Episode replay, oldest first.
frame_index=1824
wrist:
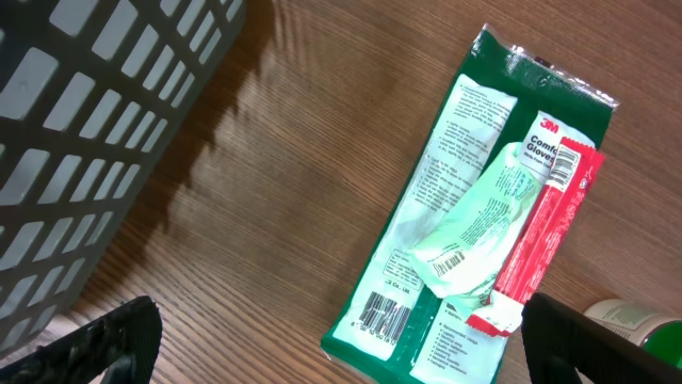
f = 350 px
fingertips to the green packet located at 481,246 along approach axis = 13.3 centimeters
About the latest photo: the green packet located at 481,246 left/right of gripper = Right
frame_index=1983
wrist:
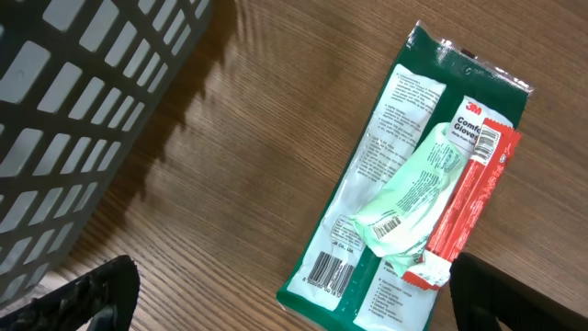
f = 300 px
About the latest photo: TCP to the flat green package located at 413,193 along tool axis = 14.4 centimeters
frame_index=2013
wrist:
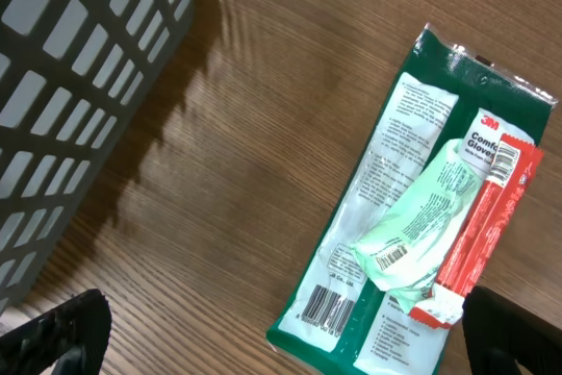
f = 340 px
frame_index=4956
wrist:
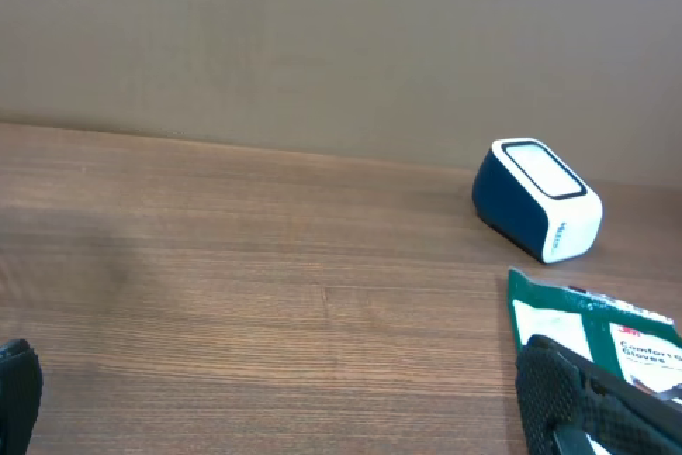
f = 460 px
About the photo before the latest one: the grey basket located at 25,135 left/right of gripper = Left
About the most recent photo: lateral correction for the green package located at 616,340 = Right
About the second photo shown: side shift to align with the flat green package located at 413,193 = 9.9 centimeters right
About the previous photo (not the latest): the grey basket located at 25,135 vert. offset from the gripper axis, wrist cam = 2.0 centimeters up
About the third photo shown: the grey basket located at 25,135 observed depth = 17.3 centimeters
